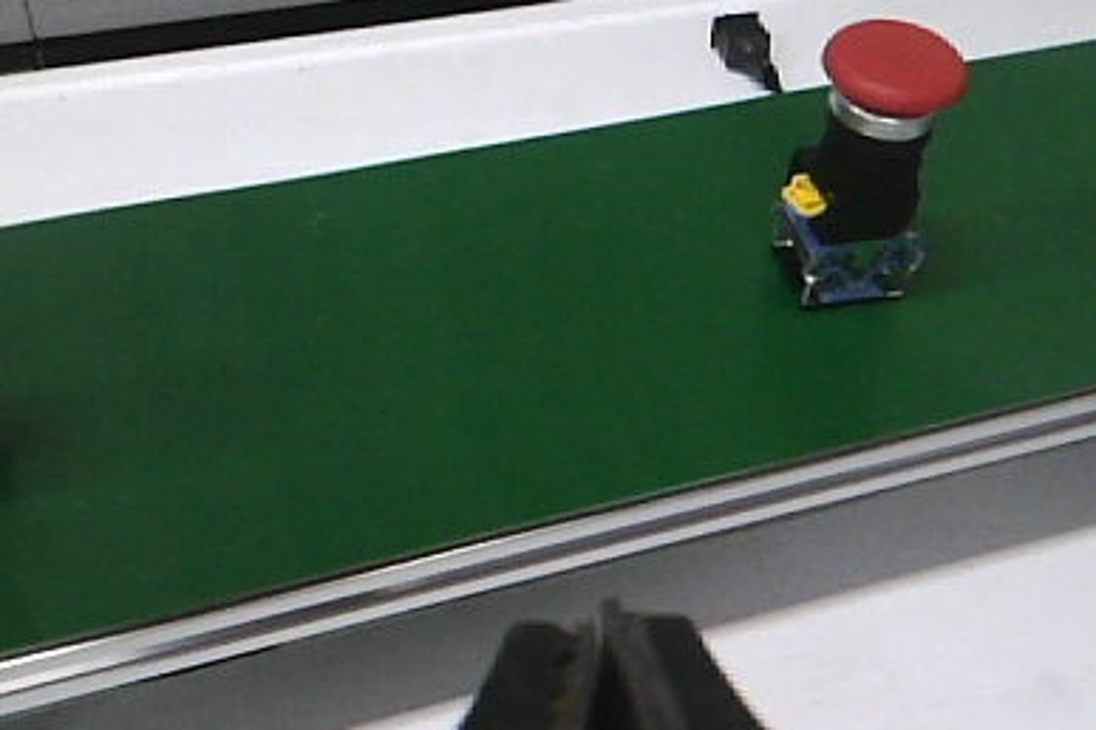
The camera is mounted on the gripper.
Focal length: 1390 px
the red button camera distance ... 14.1 inches
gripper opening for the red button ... 1.5 inches
